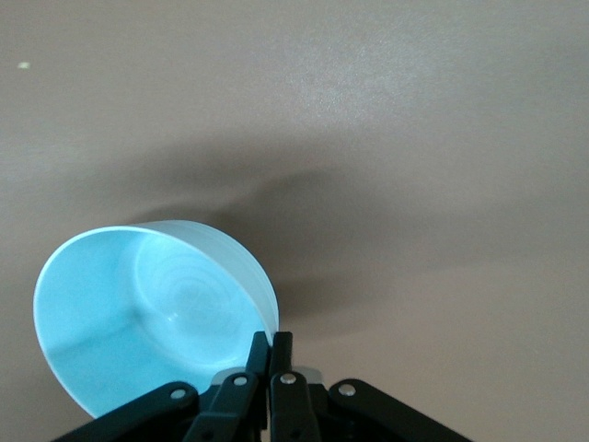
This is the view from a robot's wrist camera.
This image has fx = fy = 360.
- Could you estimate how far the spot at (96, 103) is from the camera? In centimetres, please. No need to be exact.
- 22 centimetres
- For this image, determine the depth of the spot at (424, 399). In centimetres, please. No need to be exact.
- 27 centimetres
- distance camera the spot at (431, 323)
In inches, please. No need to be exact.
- 10 inches
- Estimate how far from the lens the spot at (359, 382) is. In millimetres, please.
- 112 millimetres
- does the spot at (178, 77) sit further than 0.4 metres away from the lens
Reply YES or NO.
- NO
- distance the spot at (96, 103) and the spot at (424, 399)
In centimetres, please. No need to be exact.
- 31 centimetres
